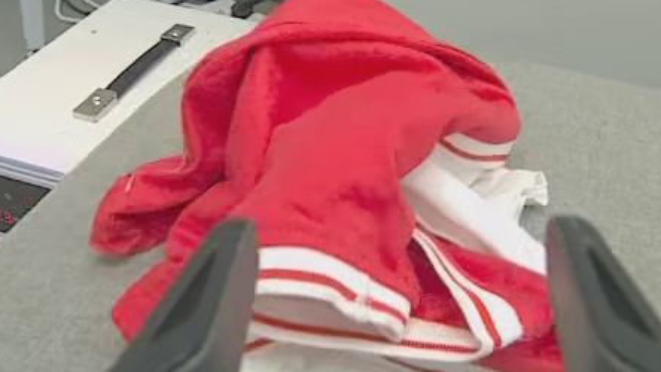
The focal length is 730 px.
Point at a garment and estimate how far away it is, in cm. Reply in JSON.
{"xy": [350, 122], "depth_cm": 24.9}
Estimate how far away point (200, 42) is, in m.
0.847
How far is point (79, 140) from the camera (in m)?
0.706
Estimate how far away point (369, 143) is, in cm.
23.4
